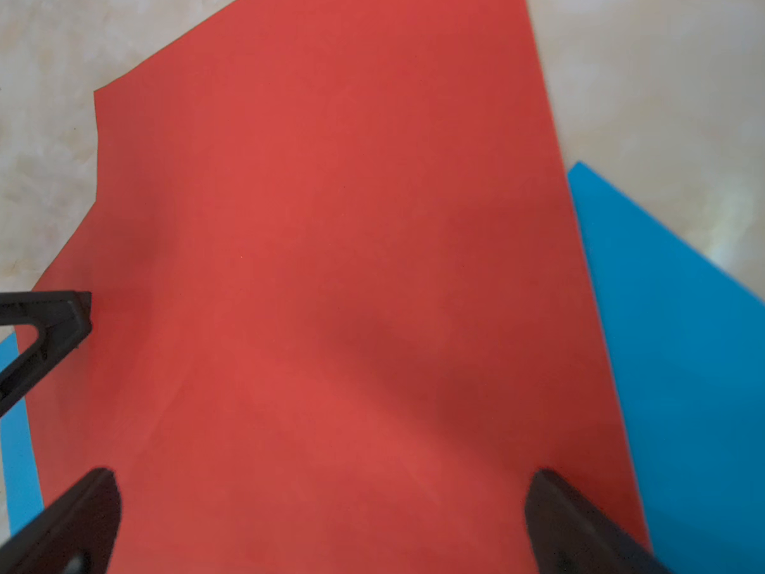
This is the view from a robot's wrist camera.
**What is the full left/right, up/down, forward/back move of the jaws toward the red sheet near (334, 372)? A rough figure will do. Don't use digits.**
right: zero centimetres; up: zero centimetres; forward: four centimetres

